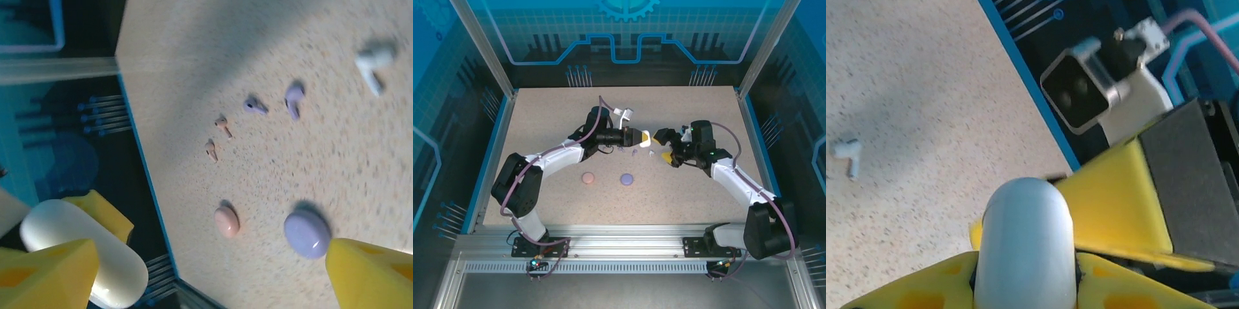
depth separation the case at column 1024, row 262 to the spot at column 1171, row 242 - 3.7 centimeters
est. distance the case at column 1024, row 262 to the spot at column 1052, row 42 - 59.2 centimeters
range the spot at column 1171, row 242 to the spot at column 1073, row 201 - 3.1 centimeters
the spot at column 1052, row 42 distance to camera - 61.3 centimeters
the spot at column 893, row 179 depth - 30.9 centimeters
closer to camera (the spot at column 1137, row 58 vs the spot at column 1040, row 25) - the spot at column 1137, row 58
closer one (the spot at column 1098, row 7, the spot at column 1073, row 201) - the spot at column 1073, row 201
